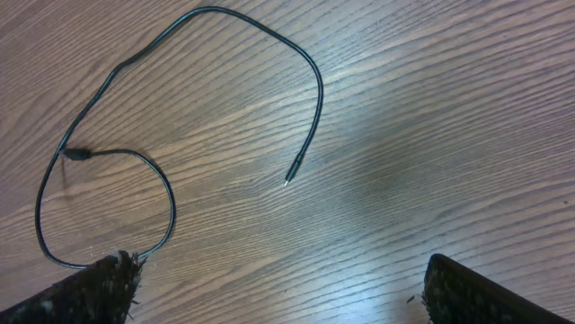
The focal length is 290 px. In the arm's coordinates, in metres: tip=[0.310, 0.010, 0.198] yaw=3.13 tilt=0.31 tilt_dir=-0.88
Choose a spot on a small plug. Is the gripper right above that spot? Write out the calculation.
Small plug: at (78, 154)
Where the gripper would land: (328, 157)
Gap right in the picture ≈ -0.306 m
Gap up in the picture ≈ -0.011 m
Picture right, in the arm's axes = (cos(yaw), sin(yaw)) = (cos(3.13), sin(3.13)) = (-1.000, 0.012)
Picture up, in the arm's axes = (-sin(yaw), cos(yaw)) = (-0.012, -1.000)
Move = gap right * picture right + gap up * picture up = -0.306 * (-1.000, 0.012) + (-0.011) * (-0.012, -1.000) = (0.306, 0.007) m
Target = tip + move = (0.310, 0.010) + (0.306, 0.007) = (0.616, 0.017) m
Distance to move = sqrt(0.306^2 + 0.007^2) = 0.306 m
Lined up (within 0.02 m)? 0.306 >= 0.02, so no
